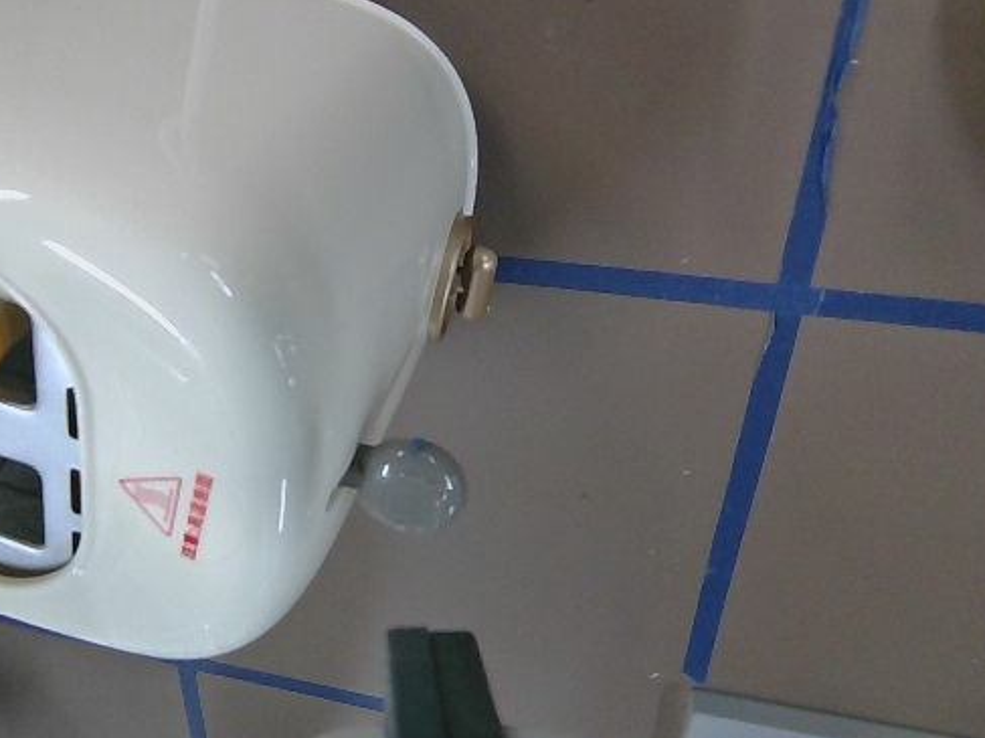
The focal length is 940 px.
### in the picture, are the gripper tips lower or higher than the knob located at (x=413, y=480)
In the picture, the gripper tips appear lower than the knob located at (x=413, y=480).

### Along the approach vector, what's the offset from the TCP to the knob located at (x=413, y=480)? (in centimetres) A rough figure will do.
Around 4 centimetres forward.

